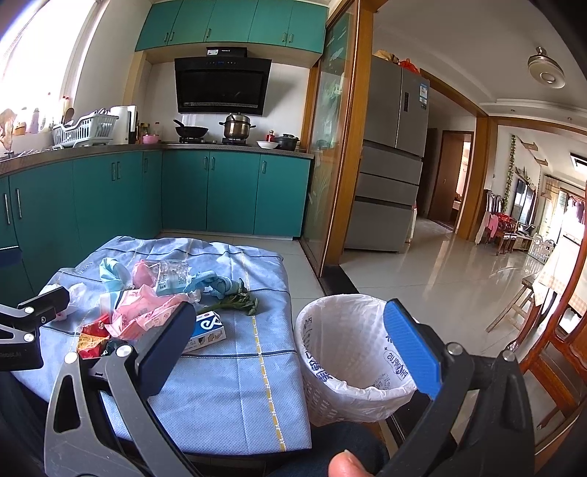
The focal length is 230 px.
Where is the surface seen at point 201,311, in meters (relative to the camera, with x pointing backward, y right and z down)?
(-0.360, -0.155, 0.128)

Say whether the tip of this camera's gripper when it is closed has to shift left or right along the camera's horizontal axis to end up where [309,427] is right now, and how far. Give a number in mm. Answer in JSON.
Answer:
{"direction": "right", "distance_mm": 22}

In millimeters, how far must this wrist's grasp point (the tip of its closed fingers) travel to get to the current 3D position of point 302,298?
1209

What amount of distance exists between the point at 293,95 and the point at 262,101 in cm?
37.3

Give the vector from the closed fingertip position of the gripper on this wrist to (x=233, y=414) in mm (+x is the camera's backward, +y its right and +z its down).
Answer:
(-71, -68, 172)

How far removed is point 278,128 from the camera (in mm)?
2163

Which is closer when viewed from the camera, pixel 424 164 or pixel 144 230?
pixel 144 230

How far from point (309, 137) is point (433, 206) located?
3.679 metres

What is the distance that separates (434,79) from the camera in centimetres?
208.9

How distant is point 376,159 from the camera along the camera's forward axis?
1751 millimetres

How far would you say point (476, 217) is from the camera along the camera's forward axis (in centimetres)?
302.5

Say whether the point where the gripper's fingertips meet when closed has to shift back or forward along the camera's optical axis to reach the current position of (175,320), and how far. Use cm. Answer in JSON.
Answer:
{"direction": "back", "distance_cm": 4.2}

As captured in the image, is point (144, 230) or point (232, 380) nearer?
point (232, 380)

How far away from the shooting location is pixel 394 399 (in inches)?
9.68

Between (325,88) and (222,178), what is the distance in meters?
1.168

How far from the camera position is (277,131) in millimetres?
2176

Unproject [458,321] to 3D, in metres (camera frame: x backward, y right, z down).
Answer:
(-1.145, 1.139, 0.568)

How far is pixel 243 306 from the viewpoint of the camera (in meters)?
0.388

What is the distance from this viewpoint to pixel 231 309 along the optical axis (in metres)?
0.389

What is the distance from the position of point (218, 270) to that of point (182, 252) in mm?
124

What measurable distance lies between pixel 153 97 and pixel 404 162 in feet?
8.701

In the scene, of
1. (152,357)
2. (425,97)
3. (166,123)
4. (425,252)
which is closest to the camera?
(152,357)

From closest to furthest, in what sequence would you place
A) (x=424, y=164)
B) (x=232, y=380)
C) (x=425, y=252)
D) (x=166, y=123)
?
(x=232, y=380)
(x=166, y=123)
(x=425, y=252)
(x=424, y=164)

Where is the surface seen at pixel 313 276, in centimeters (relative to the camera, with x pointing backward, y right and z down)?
(-154.1, 16.2, 26.3)

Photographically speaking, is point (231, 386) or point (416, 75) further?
point (416, 75)

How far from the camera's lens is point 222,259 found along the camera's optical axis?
0.557 metres

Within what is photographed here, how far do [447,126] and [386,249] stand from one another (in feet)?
12.002
